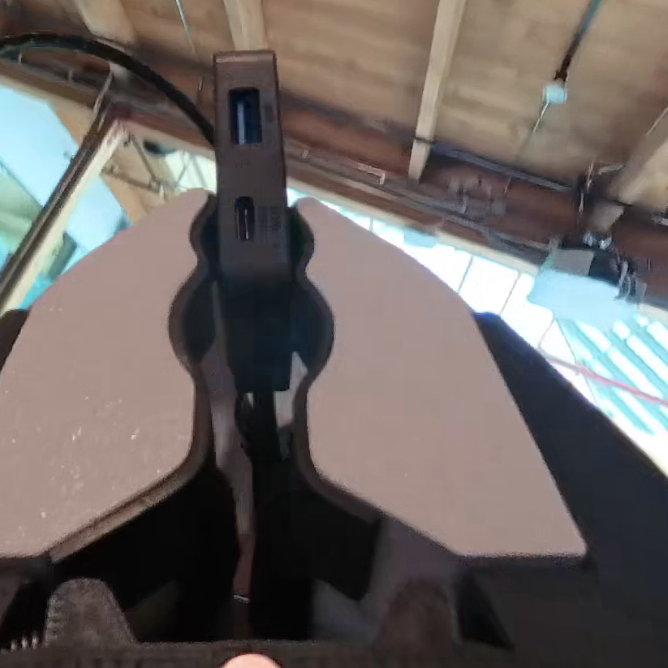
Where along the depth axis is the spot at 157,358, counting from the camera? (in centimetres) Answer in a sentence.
The distance from the camera to the spot at 157,358 is 8.5 centimetres.

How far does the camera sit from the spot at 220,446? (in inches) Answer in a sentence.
From where the picture was taken, the spot at 220,446 is about 5.8 inches away.

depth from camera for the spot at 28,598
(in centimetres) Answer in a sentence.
The estimated depth of the spot at 28,598 from the camera is 6.2 centimetres.

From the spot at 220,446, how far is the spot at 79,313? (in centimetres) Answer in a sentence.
The real-world distance between the spot at 220,446 and the spot at 79,313 is approximately 6.3 centimetres.

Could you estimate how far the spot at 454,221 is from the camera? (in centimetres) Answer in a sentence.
Seen from the camera, the spot at 454,221 lies at a depth of 470.3 centimetres.

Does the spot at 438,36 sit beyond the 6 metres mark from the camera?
no

